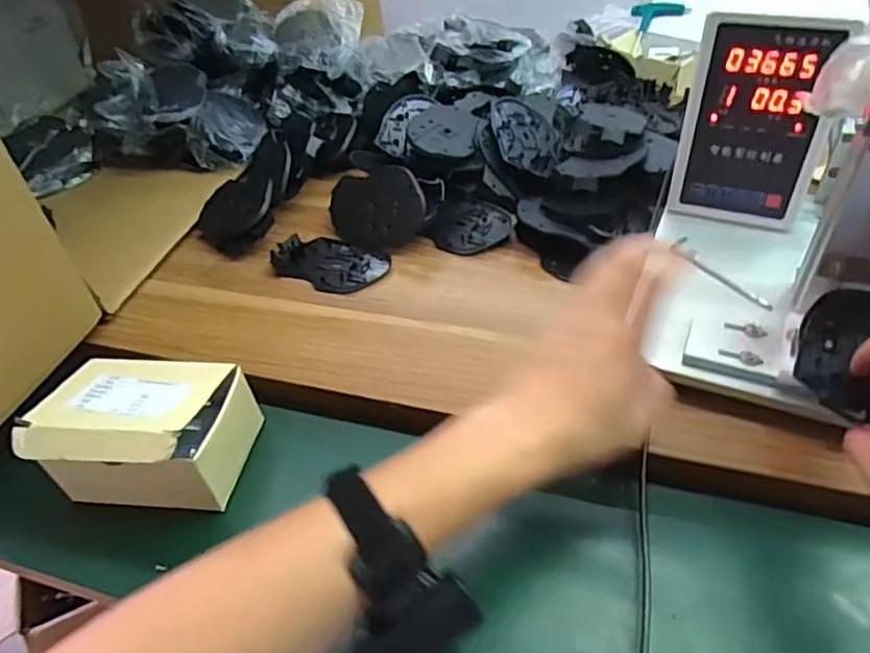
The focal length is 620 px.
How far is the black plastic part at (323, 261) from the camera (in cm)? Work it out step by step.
Edge pixels: (272, 249), (378, 280)
Actual span ≈ 10.8 cm
Span in the image = sqrt((378 - 272)^2 + (280 - 249)^2) = 110 px
Distance = focal length * actual span / span in the image = 620 * 10.8 / 110 = 60.9 cm
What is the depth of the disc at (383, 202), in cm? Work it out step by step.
Edge pixels: (329, 208), (425, 208)
Actual span ≈ 9.6 cm
Span in the image = 425 - 329 = 96 px
Distance = focal length * actual span / span in the image = 620 * 9.6 / 96 = 62.0 cm
